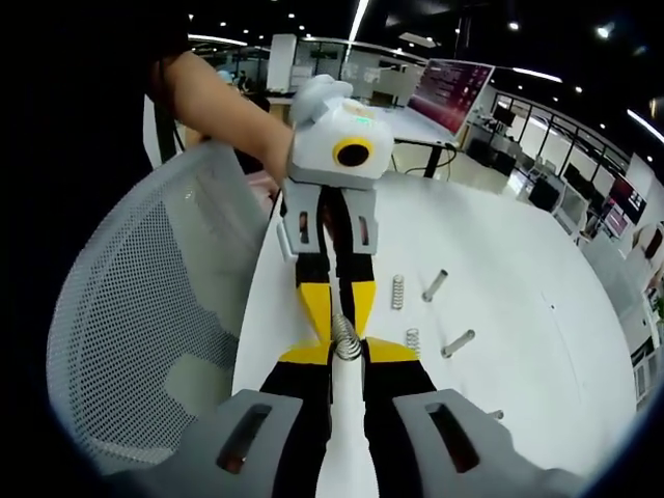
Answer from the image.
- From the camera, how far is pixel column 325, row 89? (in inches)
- 5.2in
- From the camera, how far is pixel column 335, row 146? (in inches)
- 5.5in
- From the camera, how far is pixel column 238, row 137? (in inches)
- 8.5in
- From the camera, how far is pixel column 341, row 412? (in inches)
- 6.9in
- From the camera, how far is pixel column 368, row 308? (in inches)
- 6.4in
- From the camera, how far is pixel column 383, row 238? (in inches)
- 15.2in
